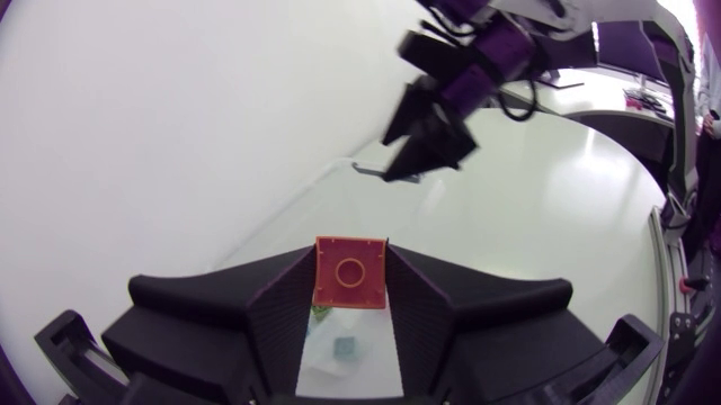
Is the spot at (257, 187) in excess of 90 cm from the lens? Return a boolean.
false
i need the depth for the spot at (144, 262)
In cm, please. Number only.
39.0
Of the spot at (517, 257) and the spot at (505, 66), which has the smaller depth?
spot at (505, 66)
What's the depth of the spot at (216, 181) in this frame? In cm, please. Number only.
50.9
Camera-to-spot at (323, 62) range? In cm, please. Number only.
67.0
